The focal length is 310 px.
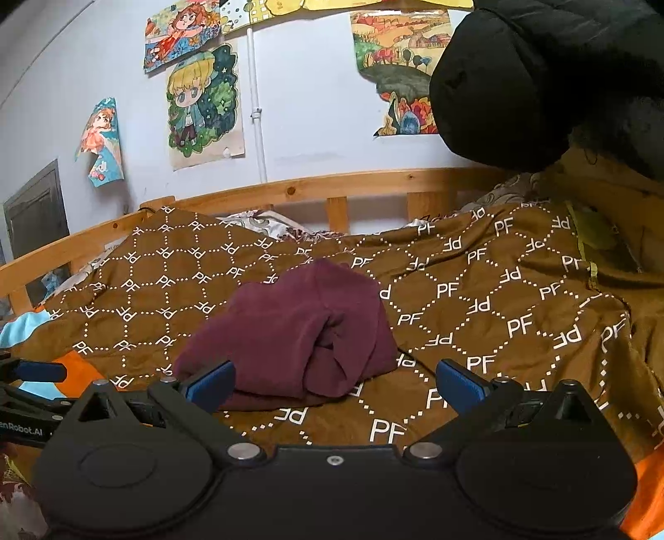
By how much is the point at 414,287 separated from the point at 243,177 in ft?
1.92

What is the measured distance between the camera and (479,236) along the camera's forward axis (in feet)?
1.50

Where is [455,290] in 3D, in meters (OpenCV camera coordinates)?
(0.173, 0.007, 0.432)

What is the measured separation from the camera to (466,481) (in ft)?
0.15

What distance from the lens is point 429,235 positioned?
0.52 metres

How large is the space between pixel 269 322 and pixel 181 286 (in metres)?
0.31

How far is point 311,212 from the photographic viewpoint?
0.76 m

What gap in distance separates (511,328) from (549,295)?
0.241 ft

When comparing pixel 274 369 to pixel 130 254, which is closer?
pixel 274 369

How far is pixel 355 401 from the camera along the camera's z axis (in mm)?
303

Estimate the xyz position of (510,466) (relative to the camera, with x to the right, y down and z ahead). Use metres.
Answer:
(0.035, 0.036, 0.047)

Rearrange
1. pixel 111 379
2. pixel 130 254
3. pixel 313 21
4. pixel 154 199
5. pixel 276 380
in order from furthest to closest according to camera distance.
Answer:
pixel 154 199 → pixel 313 21 → pixel 130 254 → pixel 111 379 → pixel 276 380

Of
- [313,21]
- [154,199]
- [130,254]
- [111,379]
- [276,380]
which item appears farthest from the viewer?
[154,199]

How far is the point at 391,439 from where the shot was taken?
0.822 feet

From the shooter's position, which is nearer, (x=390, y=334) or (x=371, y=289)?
(x=390, y=334)

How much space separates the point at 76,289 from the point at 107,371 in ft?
0.68

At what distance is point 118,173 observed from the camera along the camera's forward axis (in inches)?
29.44

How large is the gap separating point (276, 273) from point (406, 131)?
47.3 cm

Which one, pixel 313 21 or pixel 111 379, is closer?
pixel 111 379

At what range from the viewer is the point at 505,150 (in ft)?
1.32

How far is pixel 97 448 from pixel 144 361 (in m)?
0.41

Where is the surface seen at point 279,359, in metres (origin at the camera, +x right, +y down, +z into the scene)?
(-0.055, 0.070, 0.287)

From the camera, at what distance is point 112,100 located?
0.74m
